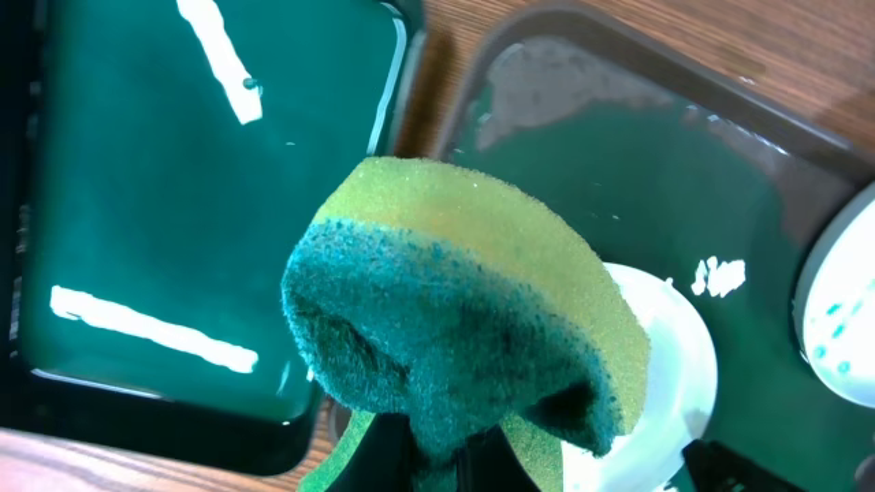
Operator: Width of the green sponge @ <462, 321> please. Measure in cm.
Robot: 4.5 cm
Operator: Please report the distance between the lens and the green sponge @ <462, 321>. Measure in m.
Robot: 0.071 m
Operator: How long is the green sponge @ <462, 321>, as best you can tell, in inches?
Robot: 2.5 in
